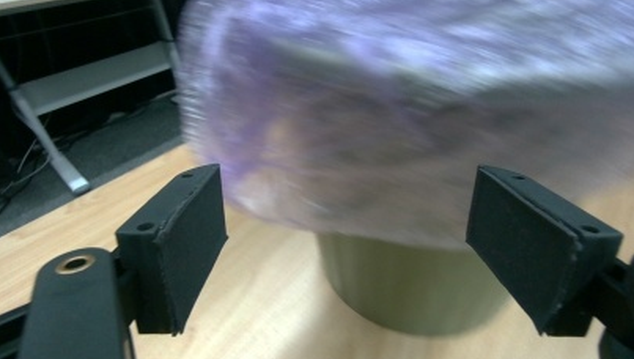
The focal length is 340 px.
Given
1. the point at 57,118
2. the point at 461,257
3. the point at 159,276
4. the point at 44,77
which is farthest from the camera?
the point at 57,118

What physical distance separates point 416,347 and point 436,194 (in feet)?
0.47

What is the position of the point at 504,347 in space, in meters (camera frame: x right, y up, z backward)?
(0.128, -0.114, -0.229)

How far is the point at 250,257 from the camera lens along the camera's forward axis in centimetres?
30.6

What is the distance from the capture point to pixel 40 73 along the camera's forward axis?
1589mm

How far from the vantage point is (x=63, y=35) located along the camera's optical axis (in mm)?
1613

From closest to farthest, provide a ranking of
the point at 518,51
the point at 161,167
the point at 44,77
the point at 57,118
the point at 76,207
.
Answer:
the point at 518,51 → the point at 76,207 → the point at 161,167 → the point at 44,77 → the point at 57,118

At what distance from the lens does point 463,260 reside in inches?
6.97

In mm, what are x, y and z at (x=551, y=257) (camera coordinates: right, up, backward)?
(51, -17, -73)

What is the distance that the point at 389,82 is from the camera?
0.387 feet

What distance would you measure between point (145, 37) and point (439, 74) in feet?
7.17

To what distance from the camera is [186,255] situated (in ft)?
0.26

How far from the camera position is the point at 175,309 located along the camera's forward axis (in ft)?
0.24

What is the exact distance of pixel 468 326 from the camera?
231mm

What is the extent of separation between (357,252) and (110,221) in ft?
0.93

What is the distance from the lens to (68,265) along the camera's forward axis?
0.07 metres

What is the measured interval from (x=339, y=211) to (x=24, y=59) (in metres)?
1.98

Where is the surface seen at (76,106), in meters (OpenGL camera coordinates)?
(-1.274, 0.388, -1.806)

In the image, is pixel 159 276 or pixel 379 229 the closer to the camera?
pixel 159 276

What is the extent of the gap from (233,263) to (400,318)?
15.0cm

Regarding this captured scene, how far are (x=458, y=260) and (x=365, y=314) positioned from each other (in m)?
0.10

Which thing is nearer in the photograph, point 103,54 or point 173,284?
point 173,284

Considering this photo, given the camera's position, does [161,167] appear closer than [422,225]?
No
